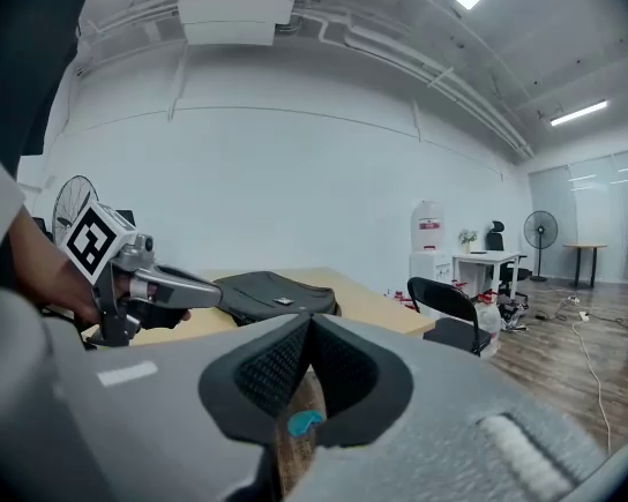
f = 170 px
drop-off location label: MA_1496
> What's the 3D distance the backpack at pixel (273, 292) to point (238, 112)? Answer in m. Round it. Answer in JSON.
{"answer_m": 1.4}
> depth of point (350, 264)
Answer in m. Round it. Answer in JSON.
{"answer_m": 1.4}
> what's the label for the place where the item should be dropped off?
it's MA_1496
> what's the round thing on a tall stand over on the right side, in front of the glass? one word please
fan
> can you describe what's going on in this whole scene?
it's a wide-angle view of a big white room with exposed pipes on the ceiling and a wood-look floor. a dark bag lies on a light wooden table, and someone on the left is holding a gripper device with a black and white marker on it. further back there's a water dispenser, a white desk, some chairs and a small table.
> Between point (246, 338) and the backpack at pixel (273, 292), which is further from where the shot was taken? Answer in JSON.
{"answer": "backpack at pixel (273, 292)"}
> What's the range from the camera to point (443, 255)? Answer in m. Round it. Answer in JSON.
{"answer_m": 1.3}
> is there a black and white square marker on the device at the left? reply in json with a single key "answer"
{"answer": "yes"}
